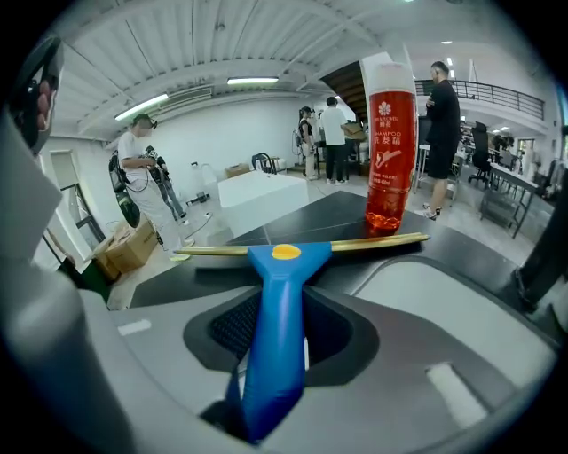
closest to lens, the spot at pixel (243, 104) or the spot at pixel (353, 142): the spot at pixel (353, 142)
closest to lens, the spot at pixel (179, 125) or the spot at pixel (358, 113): the spot at pixel (179, 125)
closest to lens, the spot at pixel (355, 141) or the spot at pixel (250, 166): the spot at pixel (355, 141)
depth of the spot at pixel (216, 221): 2.43 meters
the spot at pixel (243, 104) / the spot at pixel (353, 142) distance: 3.54 meters
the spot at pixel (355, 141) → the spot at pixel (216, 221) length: 3.36 meters
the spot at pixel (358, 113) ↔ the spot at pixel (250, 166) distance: 4.13 meters
